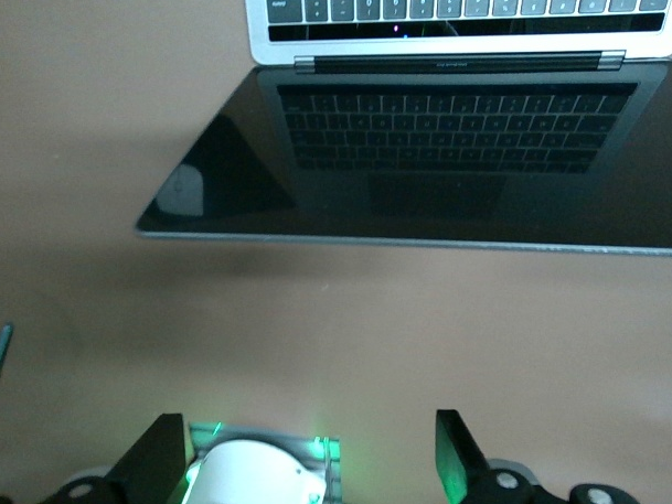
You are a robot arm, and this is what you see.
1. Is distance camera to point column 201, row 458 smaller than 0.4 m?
No
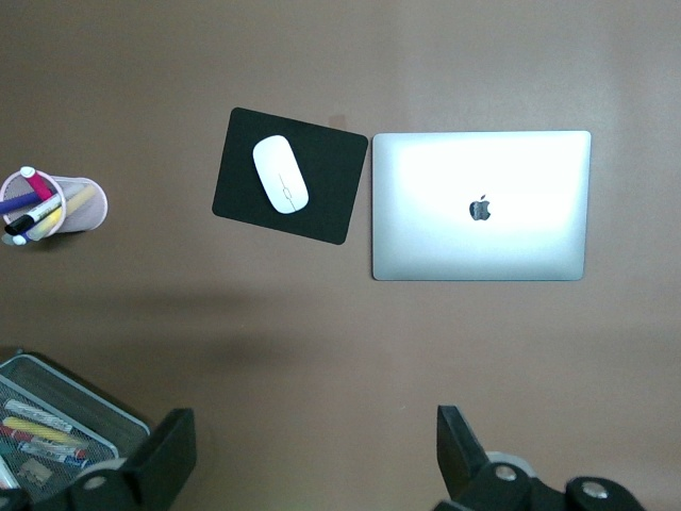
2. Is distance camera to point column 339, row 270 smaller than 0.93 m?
Yes
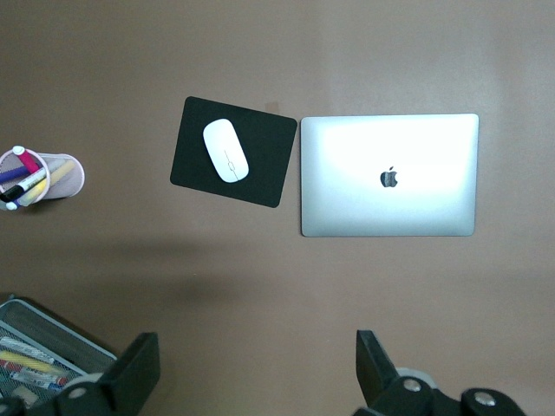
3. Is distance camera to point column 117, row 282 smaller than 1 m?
Yes
